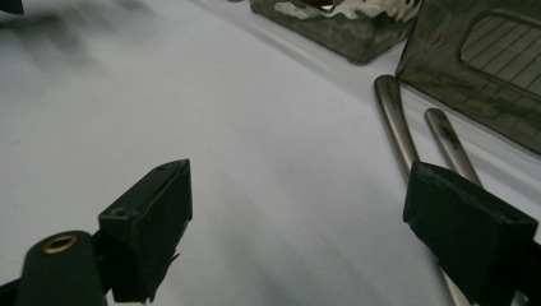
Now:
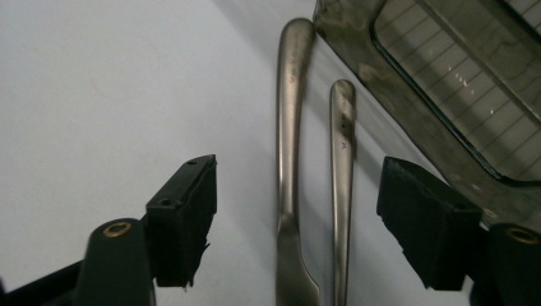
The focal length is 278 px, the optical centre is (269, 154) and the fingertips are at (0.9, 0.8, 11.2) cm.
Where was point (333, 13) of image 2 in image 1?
[417, 60]
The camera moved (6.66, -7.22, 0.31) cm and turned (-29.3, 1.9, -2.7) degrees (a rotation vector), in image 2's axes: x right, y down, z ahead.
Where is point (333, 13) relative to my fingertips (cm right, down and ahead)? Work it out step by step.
Same point in image 1: (417, 60)
Lens distortion: small
Corrected for the turn = (417, 60) rotated by (29.3, -1.9, 2.7) degrees = (471, -137)
Shift in y = -137 - 13 = -150 px
Pixels from centre = -137 - 154 = -291 px
Depth = (focal length * move down - pixels from centre * move ahead) / shift = (278 * (-7.22) - (-291) * 0.31) / (-150) = (-2007.16 - (-90.21)) / (-150) = -1916.95 / (-150) = 12.8 cm
Right of the camera = (x - centre x) * depth / focal length = (333 - 269) * 12.8 / 278 = 2.9 cm
Down from the camera = (y - centre y) * depth / focal length = (13 - 154) * 12.8 / 278 = -6.5 cm
Offset = (right, down, depth) - fingertips = (2.9, -6.5, 12.8) - (0.9, 0.8, 11.2) = (2.0, -7.3, 1.6) cm
Between the fingers? no
